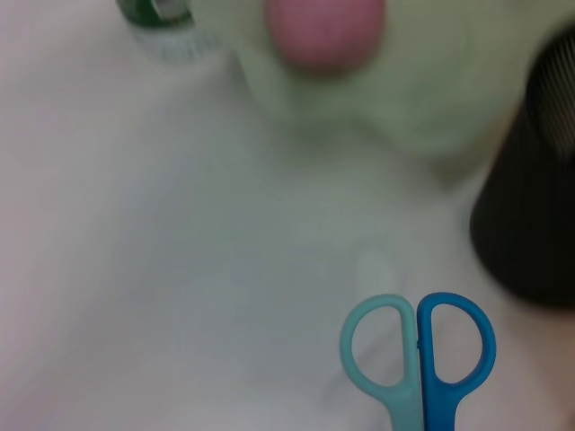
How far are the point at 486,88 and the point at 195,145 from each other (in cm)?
16.2

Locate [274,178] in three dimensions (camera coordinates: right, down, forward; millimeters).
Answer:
(-10, -21, 295)

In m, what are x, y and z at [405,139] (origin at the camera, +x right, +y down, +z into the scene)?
(0.061, -0.042, 0.297)

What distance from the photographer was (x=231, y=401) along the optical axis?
0.251 m

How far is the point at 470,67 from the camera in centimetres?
30.1

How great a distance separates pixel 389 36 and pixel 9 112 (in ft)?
0.756

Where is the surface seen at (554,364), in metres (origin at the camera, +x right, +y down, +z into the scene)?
(0.117, 0.066, 0.246)

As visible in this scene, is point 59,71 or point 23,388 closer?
point 23,388

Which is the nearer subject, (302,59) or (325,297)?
(325,297)

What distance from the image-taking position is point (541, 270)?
22.9 cm

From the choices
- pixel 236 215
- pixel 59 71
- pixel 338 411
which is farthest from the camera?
pixel 59 71

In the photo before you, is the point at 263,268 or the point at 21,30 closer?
the point at 263,268

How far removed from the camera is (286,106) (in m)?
0.312

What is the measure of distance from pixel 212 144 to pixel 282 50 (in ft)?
0.215

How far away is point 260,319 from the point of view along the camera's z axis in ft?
0.871

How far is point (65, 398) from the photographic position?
10.19 inches

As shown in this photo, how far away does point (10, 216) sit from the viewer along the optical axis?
0.987 ft

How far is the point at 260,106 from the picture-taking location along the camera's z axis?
1.030 feet

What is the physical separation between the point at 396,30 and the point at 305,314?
175 millimetres

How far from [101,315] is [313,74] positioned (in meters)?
0.175

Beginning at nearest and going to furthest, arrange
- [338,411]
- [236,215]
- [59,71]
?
[338,411] → [236,215] → [59,71]

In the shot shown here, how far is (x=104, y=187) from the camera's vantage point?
0.994 ft

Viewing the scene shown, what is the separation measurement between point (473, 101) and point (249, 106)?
0.124 meters
